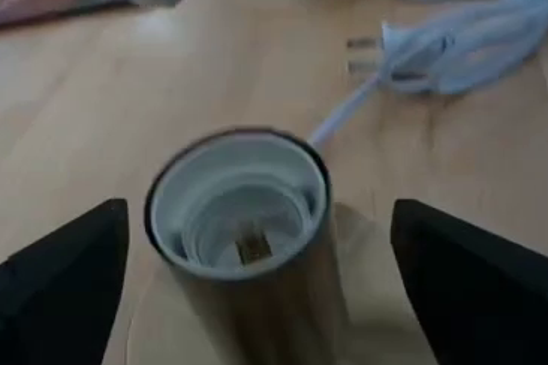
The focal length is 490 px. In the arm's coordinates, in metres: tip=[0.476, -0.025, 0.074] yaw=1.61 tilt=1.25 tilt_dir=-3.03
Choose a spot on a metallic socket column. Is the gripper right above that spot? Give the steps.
Metallic socket column: at (238, 196)
Going straight down, the gripper lands at: (266, 247)
Offset right in the picture ~ -0.005 m
Offset up in the picture ~ 0.009 m
Picture right, in the arm's axes = (cos(yaw), sin(yaw)) = (cos(1.61), sin(1.61)) = (-0.039, 0.999)
Picture up, in the arm's axes = (-sin(yaw), cos(yaw)) = (-0.999, -0.039)
Move = offset right * picture right + offset up * picture up = -0.005 * (-0.039, 0.999) + 0.009 * (-0.999, -0.039) = (-0.009, -0.005) m
New position = tip + move = (0.476, -0.025) + (-0.009, -0.005) = (0.467, -0.030) m
Distance to move = sqrt((-0.009)**2 + (-0.005)**2) = 0.010 m
Lined up (within 0.02 m)? 0.010 < 0.02, so yes
